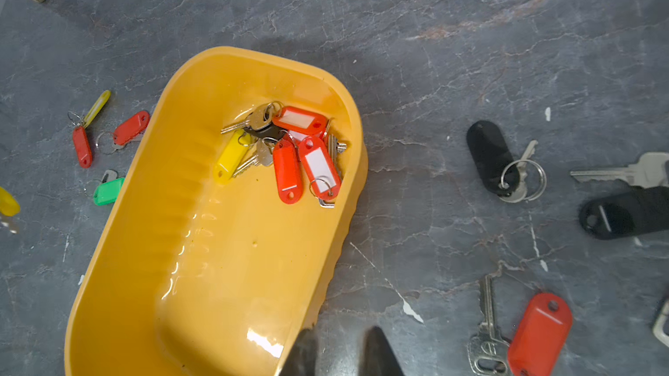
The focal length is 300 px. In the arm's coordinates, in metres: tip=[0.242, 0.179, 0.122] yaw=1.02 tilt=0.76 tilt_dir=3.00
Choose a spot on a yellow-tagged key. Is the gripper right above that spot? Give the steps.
Yellow-tagged key: pixel (233, 153)
Going straight down, the gripper lands at: (401, 283)
Offset right in the picture ≈ -0.142 m
Offset up in the picture ≈ 0.094 m
Picture right, in the arm's axes = (cos(yaw), sin(yaw)) = (cos(1.02), sin(1.02)) = (0.523, 0.852)
Picture up, in the arm's axes = (-sin(yaw), cos(yaw)) = (-0.852, 0.523)
Move = offset right × picture right + offset up × picture up = -0.142 × (0.523, 0.852) + 0.094 × (-0.852, 0.523) = (-0.154, -0.072) m
New position = tip + move = (0.242, 0.179) + (-0.154, -0.072) = (0.088, 0.107) m
Distance to move = √((-0.154)² + (-0.072)²) = 0.170 m
Lined up (within 0.02 m)? 0.170 ≥ 0.02, so no
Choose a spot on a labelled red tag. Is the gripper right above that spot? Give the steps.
Labelled red tag: pixel (134, 126)
Going straight down, the gripper lands at: (401, 283)
Offset right in the picture ≈ -0.280 m
Offset up in the picture ≈ 0.134 m
Picture right, in the arm's axes = (cos(yaw), sin(yaw)) = (cos(1.02), sin(1.02)) = (0.523, 0.852)
Picture up, in the arm's axes = (-sin(yaw), cos(yaw)) = (-0.852, 0.523)
Move = offset right × picture right + offset up × picture up = -0.280 × (0.523, 0.852) + 0.134 × (-0.852, 0.523) = (-0.261, -0.168) m
New position = tip + move = (0.242, 0.179) + (-0.261, -0.168) = (-0.019, 0.011) m
Distance to move = √((-0.261)² + (-0.168)²) = 0.310 m
Lined up (within 0.02 m)? 0.310 ≥ 0.02, so no
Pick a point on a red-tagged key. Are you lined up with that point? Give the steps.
Red-tagged key: pixel (537, 343)
Going straight down, the gripper lands at: (401, 283)
Offset right in the picture ≈ 0.076 m
Offset up in the picture ≈ -0.027 m
Picture right, in the arm's axes = (cos(yaw), sin(yaw)) = (cos(1.02), sin(1.02)) = (0.523, 0.852)
Picture up, in the arm's axes = (-sin(yaw), cos(yaw)) = (-0.852, 0.523)
Move = offset right × picture right + offset up × picture up = 0.076 × (0.523, 0.852) + (-0.027) × (-0.852, 0.523) = (0.063, 0.051) m
New position = tip + move = (0.242, 0.179) + (0.063, 0.051) = (0.305, 0.230) m
Distance to move = √(0.063² + 0.051²) = 0.081 m
Lined up (within 0.02 m)? 0.081 ≥ 0.02, so no
